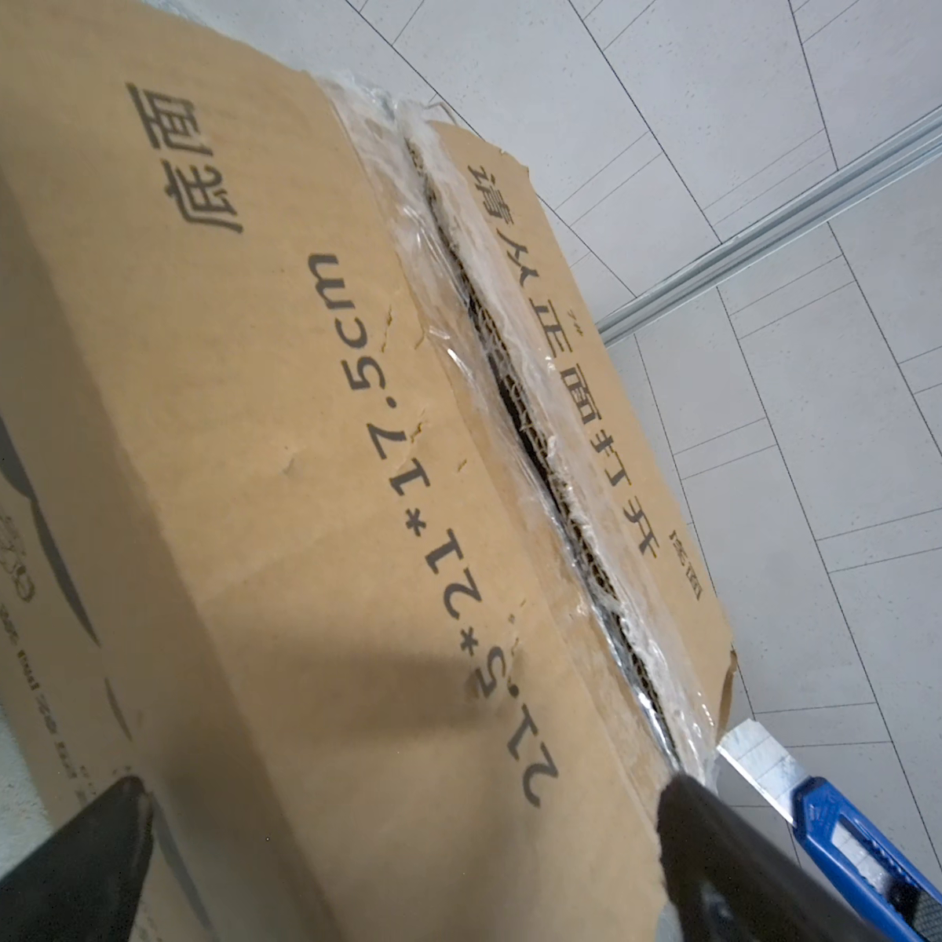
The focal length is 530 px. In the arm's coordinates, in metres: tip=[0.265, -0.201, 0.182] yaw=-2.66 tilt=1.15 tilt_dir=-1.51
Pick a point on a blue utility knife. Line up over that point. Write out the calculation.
Blue utility knife: at (881, 885)
Where the gripper would land: (400, 806)
Error right in the image: about 0.207 m
Error up in the image: about -0.023 m
Image right, in the arm's axes = (cos(yaw), sin(yaw)) = (cos(-2.66), sin(-2.66)) = (-0.886, -0.463)
Image up, in the arm's axes = (-sin(yaw), cos(yaw)) = (0.463, -0.886)
Move = error right * image right + error up * image up = 0.207 * (-0.886, -0.463) + (-0.023) * (0.463, -0.886) = (-0.194, -0.075) m
Target = tip + move = (0.265, -0.201) + (-0.194, -0.075) = (0.071, -0.276) m
Distance to move = sqrt((-0.194)^2 + (-0.075)^2) = 0.208 m
Lined up to begin with (within 0.02 m)? 0.208 >= 0.02, so no
